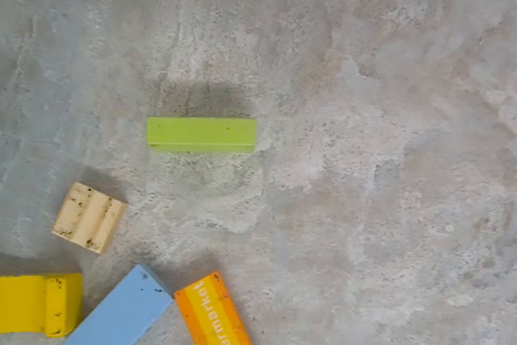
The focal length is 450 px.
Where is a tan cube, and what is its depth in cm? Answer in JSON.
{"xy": [90, 213], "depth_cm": 25.7}
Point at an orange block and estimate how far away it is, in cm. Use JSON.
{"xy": [220, 337], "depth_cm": 26.2}
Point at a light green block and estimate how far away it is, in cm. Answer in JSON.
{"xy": [184, 135], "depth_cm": 25.2}
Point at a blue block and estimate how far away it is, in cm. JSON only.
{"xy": [130, 309], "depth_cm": 25.6}
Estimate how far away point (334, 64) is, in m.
0.298
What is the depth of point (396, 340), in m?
0.289
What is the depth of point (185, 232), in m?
0.278
